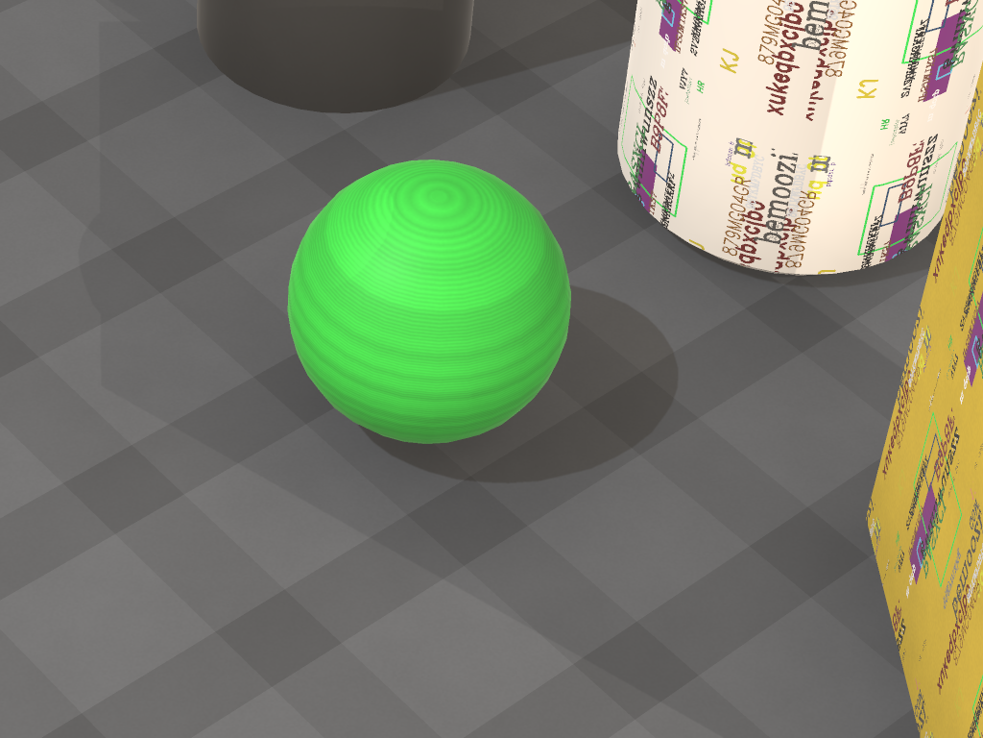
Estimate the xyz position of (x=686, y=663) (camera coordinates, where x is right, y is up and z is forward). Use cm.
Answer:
(4.4, -6.7, 66.8)

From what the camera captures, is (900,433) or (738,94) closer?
(900,433)

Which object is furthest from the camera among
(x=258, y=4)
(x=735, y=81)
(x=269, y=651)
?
(x=258, y=4)

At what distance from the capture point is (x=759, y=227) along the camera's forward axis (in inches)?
29.32

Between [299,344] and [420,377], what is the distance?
3.4 cm

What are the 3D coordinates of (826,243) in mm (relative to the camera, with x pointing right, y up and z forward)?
(85, 32, 747)

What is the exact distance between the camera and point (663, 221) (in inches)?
30.00

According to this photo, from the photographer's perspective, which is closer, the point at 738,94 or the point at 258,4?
the point at 738,94

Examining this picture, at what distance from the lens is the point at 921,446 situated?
654mm

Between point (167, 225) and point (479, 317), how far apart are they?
12.4 cm

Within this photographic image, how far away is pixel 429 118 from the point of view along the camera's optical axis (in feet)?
2.607

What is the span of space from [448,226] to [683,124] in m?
0.095

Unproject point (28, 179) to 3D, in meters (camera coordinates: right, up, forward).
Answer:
(-0.120, 0.049, 0.765)

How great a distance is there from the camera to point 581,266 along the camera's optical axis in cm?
75.8

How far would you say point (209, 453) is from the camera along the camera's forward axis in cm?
70.2

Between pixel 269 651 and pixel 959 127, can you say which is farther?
pixel 959 127

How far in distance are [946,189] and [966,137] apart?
0.486 feet

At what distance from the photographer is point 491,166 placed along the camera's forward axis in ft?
2.568

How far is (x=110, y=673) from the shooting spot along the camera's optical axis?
653mm

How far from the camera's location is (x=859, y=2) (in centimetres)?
69.2

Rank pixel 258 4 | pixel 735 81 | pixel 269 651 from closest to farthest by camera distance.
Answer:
1. pixel 269 651
2. pixel 735 81
3. pixel 258 4

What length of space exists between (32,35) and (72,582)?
19.7cm

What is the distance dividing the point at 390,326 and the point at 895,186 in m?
0.150
